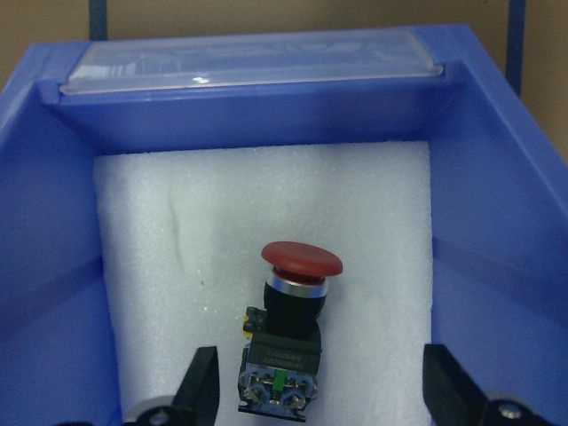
[request] The point at (5, 188) vs the point at (319, 342): is the first one farther from the camera?
[reply] no
[request] Say the depth of the point at (237, 364). In cm, please.
[reply] 21.9 cm
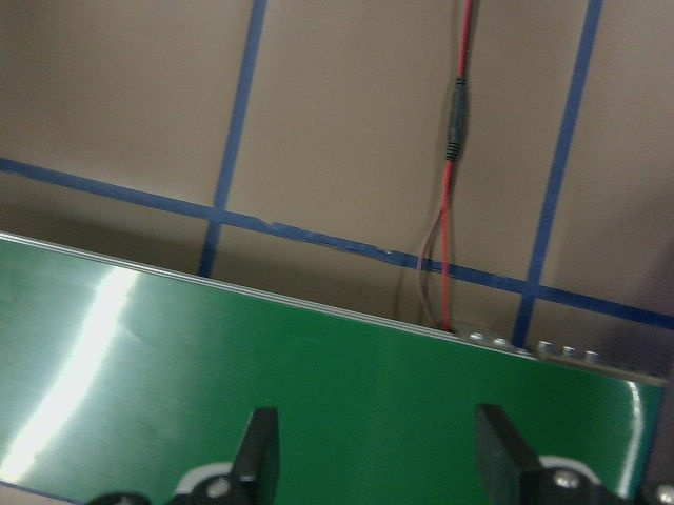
[request] The point at (210, 168) vs the point at (76, 416): is the first one farther from the camera?
[reply] yes
[request] Say the depth of the point at (176, 335). In cm, please.
[reply] 30.1 cm
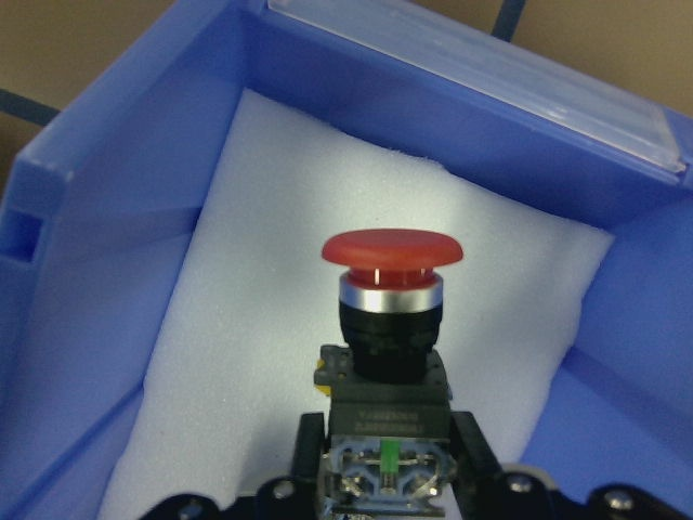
[request] The point at (412, 453) vs the point at (266, 430): is the first one farther from the camera?
[reply] no
[request] Say the depth of the point at (323, 390). In cm, please.
[reply] 14.9 cm
